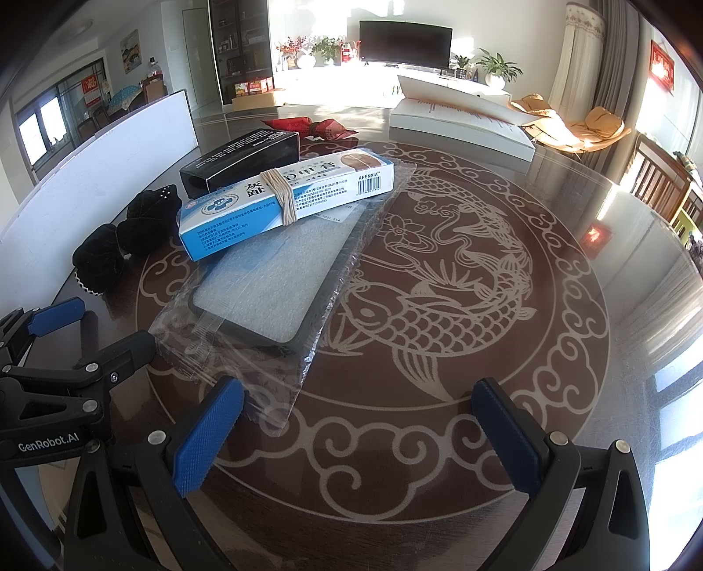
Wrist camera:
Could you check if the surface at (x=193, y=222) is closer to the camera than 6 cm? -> No.
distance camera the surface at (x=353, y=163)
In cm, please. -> 16 cm.
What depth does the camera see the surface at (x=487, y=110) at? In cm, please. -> 30 cm.
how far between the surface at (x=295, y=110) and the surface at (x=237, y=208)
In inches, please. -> 15 in.
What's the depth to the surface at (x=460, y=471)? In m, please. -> 0.09 m.
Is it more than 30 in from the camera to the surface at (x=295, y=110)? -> No.
